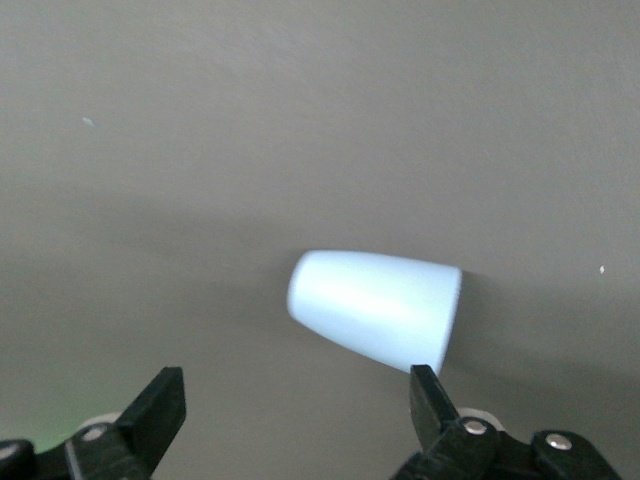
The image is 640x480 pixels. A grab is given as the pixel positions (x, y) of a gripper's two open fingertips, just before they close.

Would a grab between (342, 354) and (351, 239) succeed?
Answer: Yes

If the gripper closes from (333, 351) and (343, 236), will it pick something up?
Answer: Yes

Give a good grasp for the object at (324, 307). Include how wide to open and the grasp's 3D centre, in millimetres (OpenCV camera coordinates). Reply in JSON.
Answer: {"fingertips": [[364, 358], [378, 249]], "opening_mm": 83, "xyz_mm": [34, 44, 276]}

